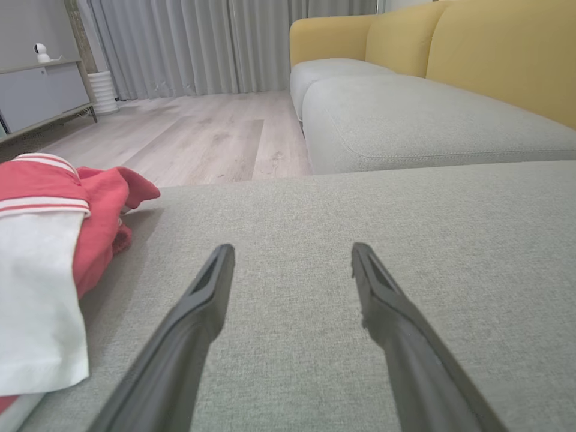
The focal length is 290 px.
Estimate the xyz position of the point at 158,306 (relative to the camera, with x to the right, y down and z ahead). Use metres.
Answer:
(-0.093, 0.065, 0.208)

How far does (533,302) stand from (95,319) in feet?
0.98

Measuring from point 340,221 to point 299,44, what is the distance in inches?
105.15

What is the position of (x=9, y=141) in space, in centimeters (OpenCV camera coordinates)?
(-206.2, -55.3, 214.1)

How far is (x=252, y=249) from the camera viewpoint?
25.6 cm

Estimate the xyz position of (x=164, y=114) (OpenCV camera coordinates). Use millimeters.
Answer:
(-1100, -909, 2665)

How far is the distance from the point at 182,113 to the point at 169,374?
115.45 inches

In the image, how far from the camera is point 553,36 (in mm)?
731

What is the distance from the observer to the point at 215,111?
260.8cm

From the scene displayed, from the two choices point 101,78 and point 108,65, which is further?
point 108,65

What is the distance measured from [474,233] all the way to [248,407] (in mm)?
224

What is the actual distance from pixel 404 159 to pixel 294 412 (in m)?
0.52

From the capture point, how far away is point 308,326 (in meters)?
0.18

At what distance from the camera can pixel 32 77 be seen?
6.084 ft

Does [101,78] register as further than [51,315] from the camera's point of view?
Yes

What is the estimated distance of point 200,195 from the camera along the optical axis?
37.4 cm

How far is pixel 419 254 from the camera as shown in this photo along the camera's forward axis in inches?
9.11

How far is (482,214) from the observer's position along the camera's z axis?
0.27 metres

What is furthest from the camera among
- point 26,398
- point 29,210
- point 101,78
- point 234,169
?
point 101,78

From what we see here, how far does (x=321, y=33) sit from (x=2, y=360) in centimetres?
282.7

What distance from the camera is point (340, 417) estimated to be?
0.460ft

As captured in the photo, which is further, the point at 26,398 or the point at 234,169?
the point at 234,169

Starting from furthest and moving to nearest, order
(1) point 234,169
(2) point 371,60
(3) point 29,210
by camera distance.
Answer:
1. (2) point 371,60
2. (1) point 234,169
3. (3) point 29,210
